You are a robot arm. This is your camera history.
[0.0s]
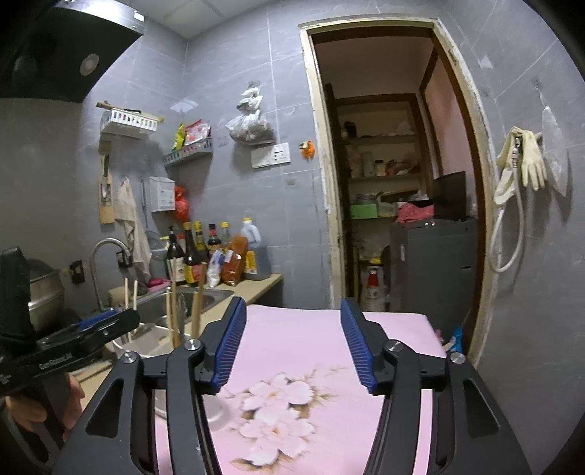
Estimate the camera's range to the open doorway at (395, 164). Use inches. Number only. 72.9
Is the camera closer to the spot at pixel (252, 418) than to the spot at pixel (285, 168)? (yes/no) yes
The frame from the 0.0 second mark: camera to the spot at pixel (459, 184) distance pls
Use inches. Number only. 39.8
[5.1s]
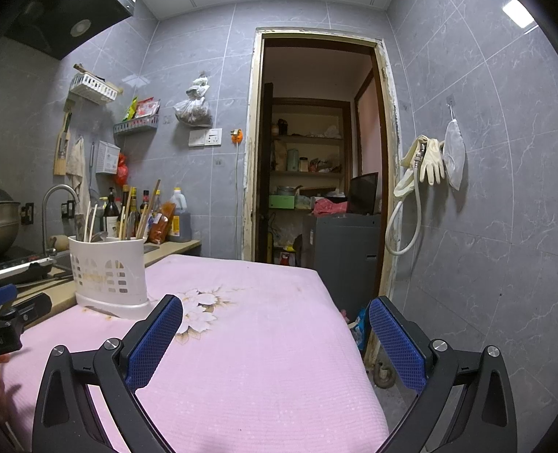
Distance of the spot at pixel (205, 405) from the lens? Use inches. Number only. 5.9
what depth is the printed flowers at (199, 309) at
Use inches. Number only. 13.8
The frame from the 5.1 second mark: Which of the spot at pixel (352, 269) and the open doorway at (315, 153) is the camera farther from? open doorway at (315, 153)
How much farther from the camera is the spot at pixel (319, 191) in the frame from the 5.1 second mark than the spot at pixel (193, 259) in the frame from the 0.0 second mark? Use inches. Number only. 54.2
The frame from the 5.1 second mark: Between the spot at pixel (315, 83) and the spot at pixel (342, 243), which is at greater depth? spot at pixel (315, 83)
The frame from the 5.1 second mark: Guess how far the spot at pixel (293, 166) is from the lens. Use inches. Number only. 88.2
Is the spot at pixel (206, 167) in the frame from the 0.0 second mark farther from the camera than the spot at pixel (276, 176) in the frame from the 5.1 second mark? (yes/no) no
